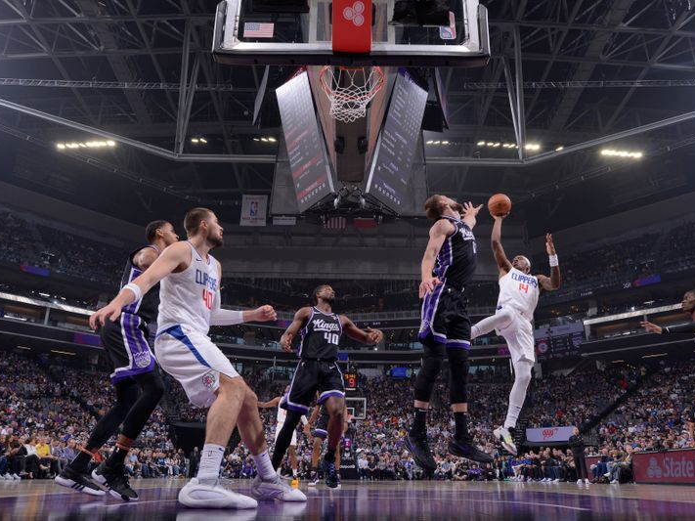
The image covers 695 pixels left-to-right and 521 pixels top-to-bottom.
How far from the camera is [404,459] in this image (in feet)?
74.3

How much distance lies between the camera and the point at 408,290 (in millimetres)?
39246

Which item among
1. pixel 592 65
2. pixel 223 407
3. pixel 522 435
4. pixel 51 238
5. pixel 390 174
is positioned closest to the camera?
pixel 223 407

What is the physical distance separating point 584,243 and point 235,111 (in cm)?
2348

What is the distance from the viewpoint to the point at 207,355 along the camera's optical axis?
3456mm

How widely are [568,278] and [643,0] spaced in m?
19.5

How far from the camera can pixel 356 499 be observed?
447 cm

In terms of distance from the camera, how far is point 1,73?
23.3 meters

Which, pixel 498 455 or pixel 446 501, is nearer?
pixel 446 501

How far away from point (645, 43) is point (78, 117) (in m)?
24.8

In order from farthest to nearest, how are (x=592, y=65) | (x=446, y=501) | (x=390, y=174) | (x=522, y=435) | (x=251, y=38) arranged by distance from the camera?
(x=522, y=435)
(x=592, y=65)
(x=390, y=174)
(x=251, y=38)
(x=446, y=501)

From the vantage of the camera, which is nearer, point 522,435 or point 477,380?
point 522,435

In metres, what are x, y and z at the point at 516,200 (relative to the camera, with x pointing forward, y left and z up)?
(32.27, -10.25, 3.62)

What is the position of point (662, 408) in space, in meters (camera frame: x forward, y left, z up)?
(24.97, -14.77, -6.93)

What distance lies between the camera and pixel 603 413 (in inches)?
1090

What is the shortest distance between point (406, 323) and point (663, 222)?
16993 mm

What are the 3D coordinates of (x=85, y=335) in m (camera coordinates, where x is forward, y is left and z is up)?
(30.25, 14.88, -4.27)

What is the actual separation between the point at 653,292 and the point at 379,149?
27.3 m

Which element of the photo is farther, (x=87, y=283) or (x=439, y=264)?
(x=87, y=283)

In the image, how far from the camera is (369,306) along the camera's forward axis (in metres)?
41.7

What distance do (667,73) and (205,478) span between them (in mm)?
25578

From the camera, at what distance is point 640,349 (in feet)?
97.3

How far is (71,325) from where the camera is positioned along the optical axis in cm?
3126
